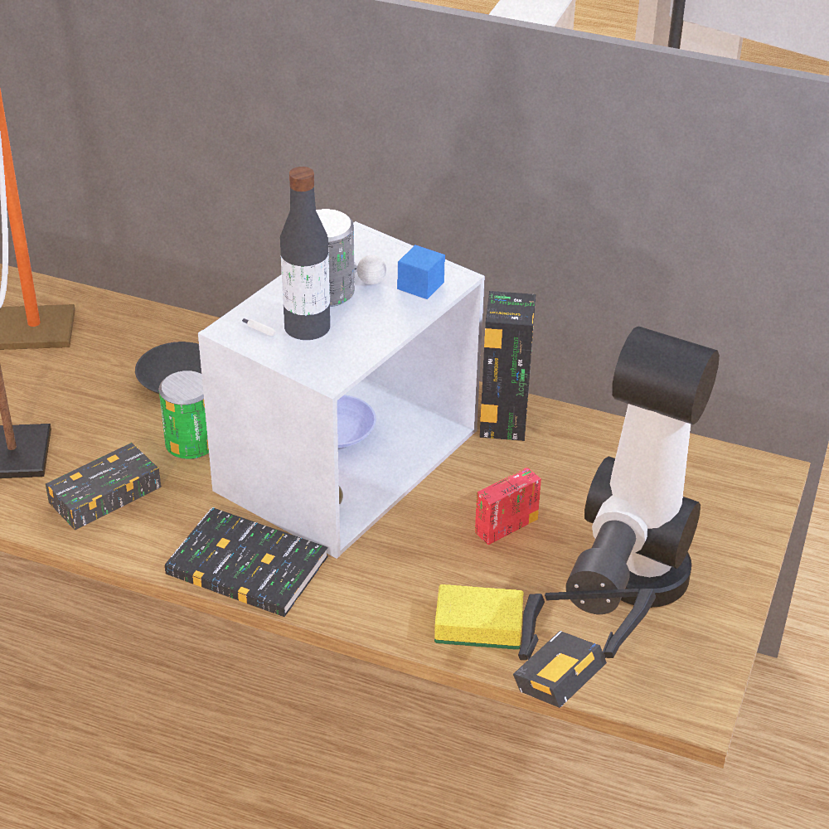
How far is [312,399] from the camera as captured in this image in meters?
1.993

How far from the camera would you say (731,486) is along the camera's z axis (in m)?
2.266

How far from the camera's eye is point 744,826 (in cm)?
270.3

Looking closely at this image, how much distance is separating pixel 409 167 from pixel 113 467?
2.439ft

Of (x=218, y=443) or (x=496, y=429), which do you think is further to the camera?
(x=496, y=429)

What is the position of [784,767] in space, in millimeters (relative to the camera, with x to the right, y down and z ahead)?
(648, 617, 2799)

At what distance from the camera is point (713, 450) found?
2.325 m

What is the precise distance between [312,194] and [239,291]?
3.272 ft

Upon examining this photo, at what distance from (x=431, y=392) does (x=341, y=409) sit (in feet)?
0.440

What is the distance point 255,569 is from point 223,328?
319 millimetres

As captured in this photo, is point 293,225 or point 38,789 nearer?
point 293,225

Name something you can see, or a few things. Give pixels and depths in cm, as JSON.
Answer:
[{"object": "block", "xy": [420, 272], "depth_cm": 210.8}]

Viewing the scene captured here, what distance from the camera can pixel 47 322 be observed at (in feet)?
8.256

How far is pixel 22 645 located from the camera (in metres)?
2.993

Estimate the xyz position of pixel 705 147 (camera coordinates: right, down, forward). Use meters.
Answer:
(0.437, -0.400, 2.403)

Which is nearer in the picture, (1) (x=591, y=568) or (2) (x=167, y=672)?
(1) (x=591, y=568)

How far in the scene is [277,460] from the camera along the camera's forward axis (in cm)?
210.9

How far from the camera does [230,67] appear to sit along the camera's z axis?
8.624 feet
